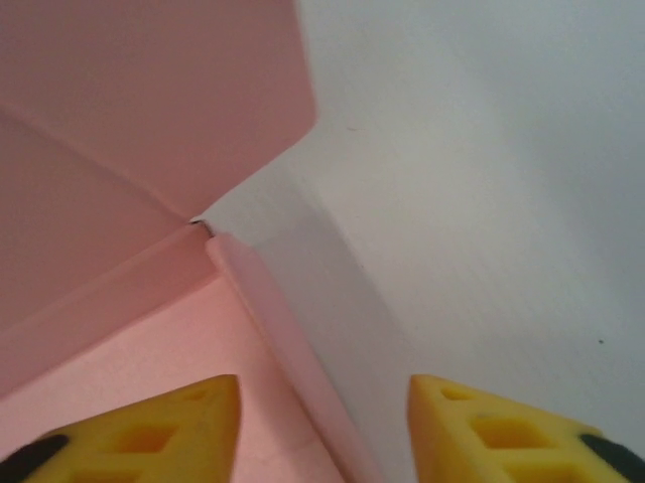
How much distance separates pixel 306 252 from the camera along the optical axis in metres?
0.129

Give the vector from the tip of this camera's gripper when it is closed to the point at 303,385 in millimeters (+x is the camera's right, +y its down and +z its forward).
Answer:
(-7, 10, 31)

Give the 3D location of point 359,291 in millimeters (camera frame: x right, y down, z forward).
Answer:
(11, 16, 128)

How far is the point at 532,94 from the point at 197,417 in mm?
139

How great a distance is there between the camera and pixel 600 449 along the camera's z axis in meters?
0.060

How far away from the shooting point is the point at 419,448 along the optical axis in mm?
87

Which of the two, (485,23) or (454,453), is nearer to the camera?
(454,453)

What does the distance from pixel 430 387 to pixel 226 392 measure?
0.043 metres

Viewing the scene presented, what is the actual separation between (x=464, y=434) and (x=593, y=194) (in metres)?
0.104

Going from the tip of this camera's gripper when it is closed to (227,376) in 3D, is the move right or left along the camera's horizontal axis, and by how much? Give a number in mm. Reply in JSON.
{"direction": "left", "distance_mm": 23}

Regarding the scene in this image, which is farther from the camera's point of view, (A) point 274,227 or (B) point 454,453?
(A) point 274,227

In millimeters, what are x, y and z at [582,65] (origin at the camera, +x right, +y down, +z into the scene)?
(88, -60, 133)

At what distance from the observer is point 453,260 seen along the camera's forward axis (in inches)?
5.04

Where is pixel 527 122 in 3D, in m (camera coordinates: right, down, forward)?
(0.069, -0.040, 0.132)

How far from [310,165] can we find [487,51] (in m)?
0.073

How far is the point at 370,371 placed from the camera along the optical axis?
0.125 meters

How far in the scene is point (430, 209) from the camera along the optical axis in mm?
130

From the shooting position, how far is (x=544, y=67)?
133mm

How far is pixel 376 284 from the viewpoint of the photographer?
0.419 ft

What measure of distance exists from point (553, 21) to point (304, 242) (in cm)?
11.5

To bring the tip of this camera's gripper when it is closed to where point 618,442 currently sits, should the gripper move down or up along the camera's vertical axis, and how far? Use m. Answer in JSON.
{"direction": "down", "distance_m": 0.027}

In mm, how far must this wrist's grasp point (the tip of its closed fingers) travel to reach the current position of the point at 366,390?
36

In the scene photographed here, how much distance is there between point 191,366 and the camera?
126mm

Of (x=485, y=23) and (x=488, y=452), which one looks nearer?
(x=488, y=452)

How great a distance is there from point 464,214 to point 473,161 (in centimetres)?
1.8
